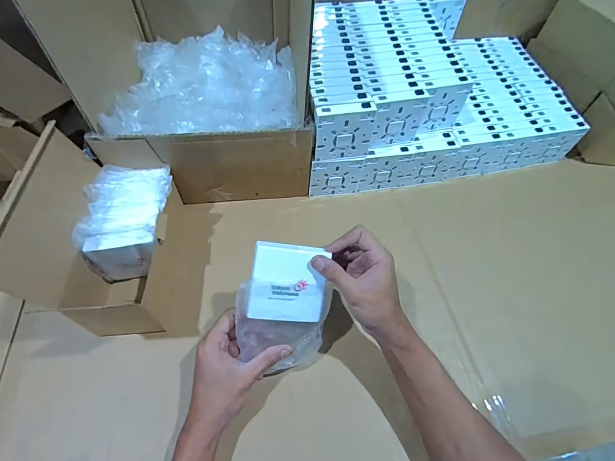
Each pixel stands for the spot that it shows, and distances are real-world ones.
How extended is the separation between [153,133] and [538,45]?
2.754 ft

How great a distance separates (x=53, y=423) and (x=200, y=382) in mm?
193

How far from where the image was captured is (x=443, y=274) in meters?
0.52

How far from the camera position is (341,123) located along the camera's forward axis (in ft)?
1.53

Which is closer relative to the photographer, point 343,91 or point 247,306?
point 247,306

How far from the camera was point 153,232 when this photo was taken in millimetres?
412

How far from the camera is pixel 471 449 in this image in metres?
0.33

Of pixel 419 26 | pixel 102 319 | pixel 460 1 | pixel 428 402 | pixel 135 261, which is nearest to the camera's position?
pixel 428 402

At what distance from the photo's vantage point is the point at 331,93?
1.559 ft

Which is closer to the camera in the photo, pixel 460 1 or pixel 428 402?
pixel 428 402

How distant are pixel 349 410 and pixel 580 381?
0.32 m

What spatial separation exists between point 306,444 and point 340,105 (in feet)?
1.43

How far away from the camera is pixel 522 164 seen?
2.125 feet

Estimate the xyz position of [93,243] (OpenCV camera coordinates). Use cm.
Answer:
(-26.6, 1.6, 40.5)

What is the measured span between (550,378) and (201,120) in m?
0.61

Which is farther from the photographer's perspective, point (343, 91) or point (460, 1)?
point (460, 1)

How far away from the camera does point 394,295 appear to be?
1.185ft

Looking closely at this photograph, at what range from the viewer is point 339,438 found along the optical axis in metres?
0.39

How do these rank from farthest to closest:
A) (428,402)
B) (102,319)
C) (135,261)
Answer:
(135,261)
(102,319)
(428,402)

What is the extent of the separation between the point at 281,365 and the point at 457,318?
0.859 feet

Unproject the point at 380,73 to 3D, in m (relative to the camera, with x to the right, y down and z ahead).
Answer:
(0.114, -0.245, 0.509)

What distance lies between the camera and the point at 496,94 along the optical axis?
24.99 inches

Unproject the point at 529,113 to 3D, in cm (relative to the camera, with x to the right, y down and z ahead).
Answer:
(41.4, -21.8, 60.9)
